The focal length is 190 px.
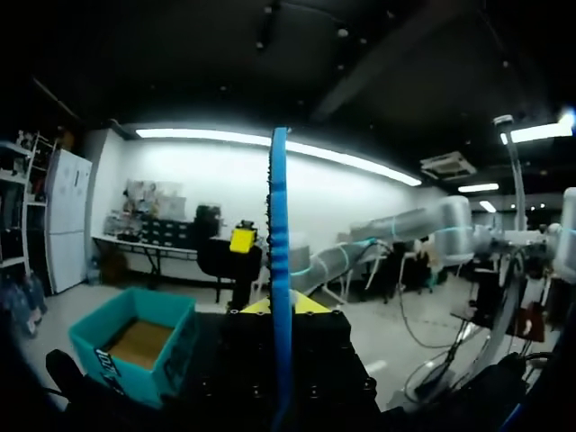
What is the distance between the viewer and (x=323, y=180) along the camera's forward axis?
3.370 m

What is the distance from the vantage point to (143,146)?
2520 millimetres

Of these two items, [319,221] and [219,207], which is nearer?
[219,207]

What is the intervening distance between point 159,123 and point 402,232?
10.708ft

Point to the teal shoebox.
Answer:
(135, 347)

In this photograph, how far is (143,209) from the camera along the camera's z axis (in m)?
2.513

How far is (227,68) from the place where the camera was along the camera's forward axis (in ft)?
6.265

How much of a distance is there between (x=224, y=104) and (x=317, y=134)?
1626mm

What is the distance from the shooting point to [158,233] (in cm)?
227.2

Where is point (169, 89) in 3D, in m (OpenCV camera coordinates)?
(-1.967, -2.180, 2.096)

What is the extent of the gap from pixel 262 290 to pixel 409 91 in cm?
391.1

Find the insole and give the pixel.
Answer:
[278, 269]

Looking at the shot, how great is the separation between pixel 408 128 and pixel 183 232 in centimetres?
418.7

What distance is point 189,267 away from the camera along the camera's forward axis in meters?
2.769

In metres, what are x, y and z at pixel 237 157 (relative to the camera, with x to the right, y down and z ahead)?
(-0.859, -1.056, 2.950)

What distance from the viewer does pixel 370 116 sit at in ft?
8.991

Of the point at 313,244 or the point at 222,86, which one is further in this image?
the point at 313,244

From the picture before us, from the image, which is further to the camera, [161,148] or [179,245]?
[161,148]

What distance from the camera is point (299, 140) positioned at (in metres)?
2.797
